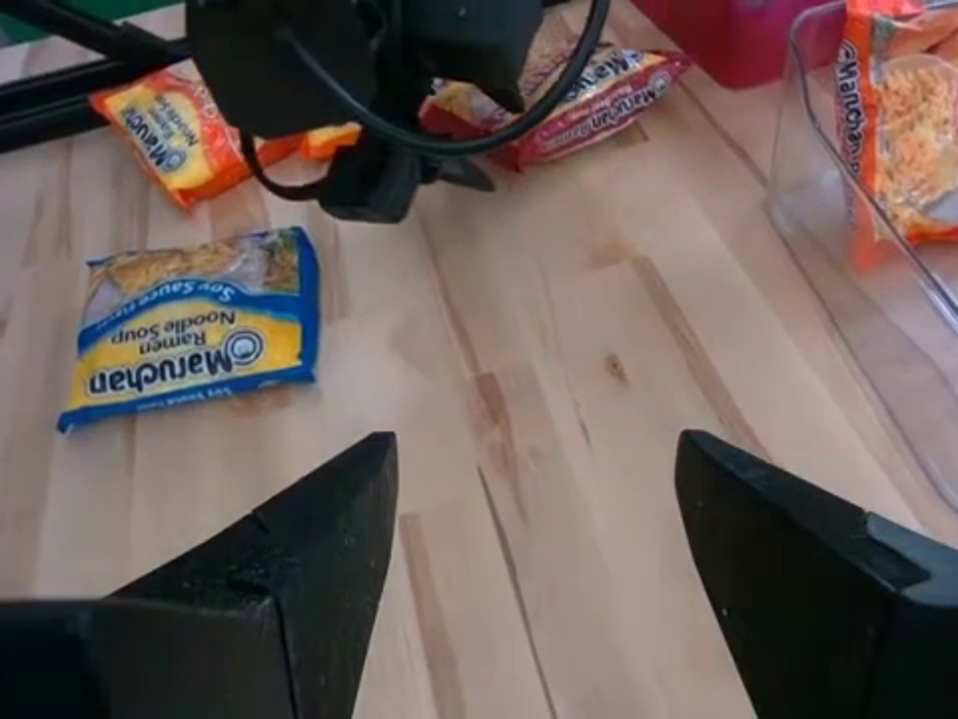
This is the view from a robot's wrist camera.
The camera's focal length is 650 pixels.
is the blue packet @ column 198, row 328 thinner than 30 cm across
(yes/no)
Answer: Yes.
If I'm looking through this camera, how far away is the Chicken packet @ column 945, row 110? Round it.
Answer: 33 cm.
